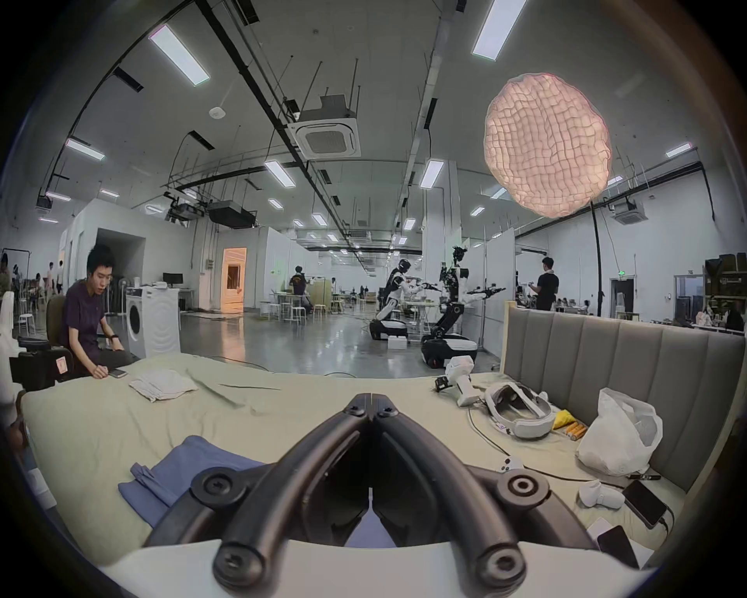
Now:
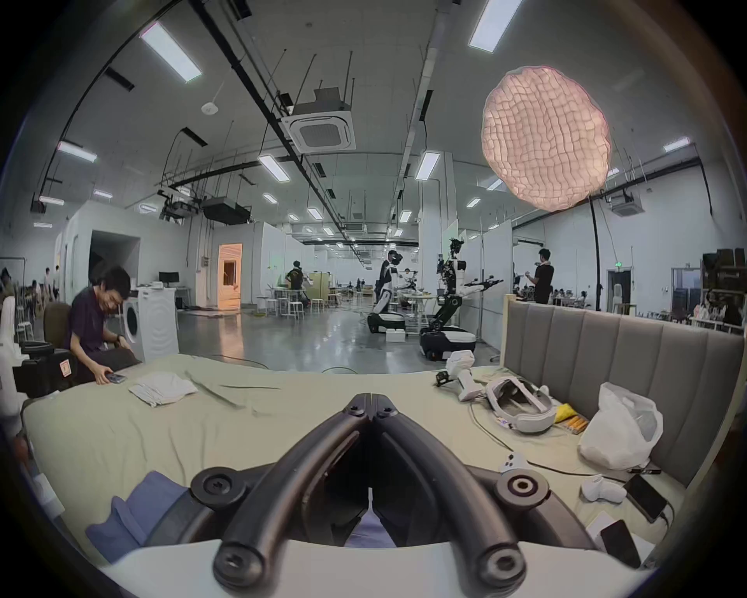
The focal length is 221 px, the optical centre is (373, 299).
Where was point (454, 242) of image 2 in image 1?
[457, 250]
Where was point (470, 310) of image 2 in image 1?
[472, 318]
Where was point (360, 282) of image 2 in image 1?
[363, 289]
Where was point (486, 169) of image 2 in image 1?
[489, 177]
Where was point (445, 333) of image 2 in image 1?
[446, 341]
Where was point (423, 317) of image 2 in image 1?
[426, 325]
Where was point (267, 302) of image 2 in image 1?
[269, 307]
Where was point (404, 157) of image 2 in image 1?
[409, 165]
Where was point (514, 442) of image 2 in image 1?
[511, 447]
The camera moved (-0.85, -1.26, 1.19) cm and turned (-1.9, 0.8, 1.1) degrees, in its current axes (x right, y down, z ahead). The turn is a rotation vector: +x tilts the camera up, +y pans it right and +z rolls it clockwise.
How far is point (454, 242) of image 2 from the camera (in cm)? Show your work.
Same point in image 1: (457, 250)
Lens distortion: small
Corrected for the turn = (457, 250) rotated by (1.9, -0.8, -1.1) degrees = (453, 241)
Disparity in x = 453 - 454 = -1 px, too small to triangulate
Depth ≈ 265.2 cm
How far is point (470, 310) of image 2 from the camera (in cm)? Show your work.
Same point in image 1: (472, 318)
Lens distortion: small
Corrected for the turn = (472, 318) rotated by (1.9, -0.8, -1.1) degrees = (468, 309)
Disparity in x = 468 - 470 = -2 px, too small to triangulate
Depth ≈ 378.6 cm
